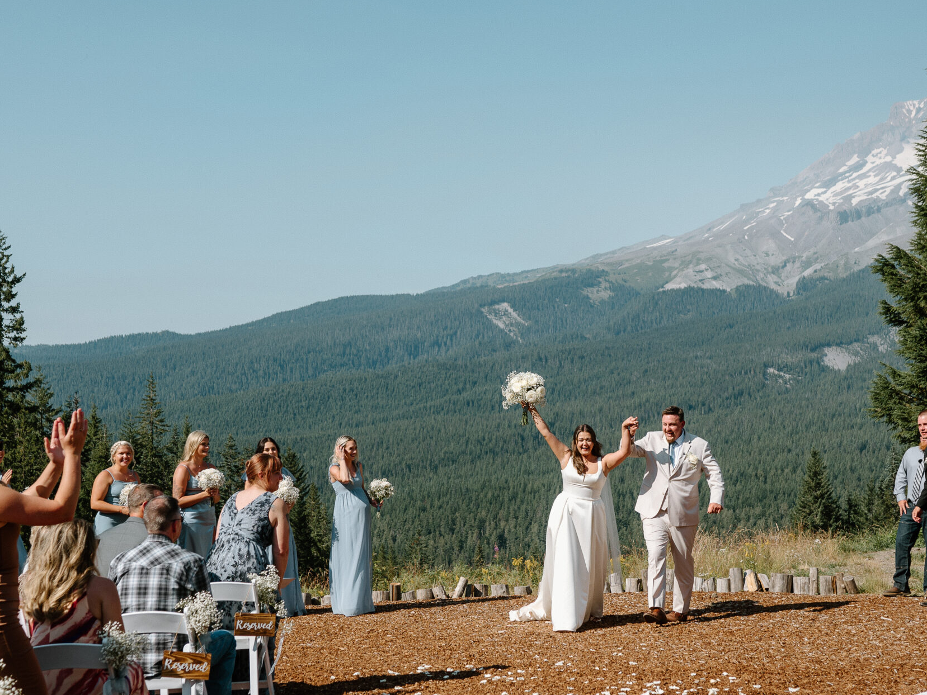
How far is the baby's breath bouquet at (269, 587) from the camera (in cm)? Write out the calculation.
Edges: (267, 564), (282, 618)
Physical size: about 38.4 cm
Apparent size = sqrt((282 - 267)^2 + (618 - 564)^2) = 56 px
Focal length: about 1040 px
Depth = focal length * physical size / apparent size = 1040 * 38.4 / 56 = 713.1 cm
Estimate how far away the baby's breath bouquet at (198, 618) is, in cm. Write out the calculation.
Edges: (182, 599), (204, 646)
Physical size: about 28.8 cm
Apparent size = sqrt((204 - 182)^2 + (646 - 599)^2) = 52 px
Depth = focal length * physical size / apparent size = 1040 * 28.8 / 52 = 576.0 cm
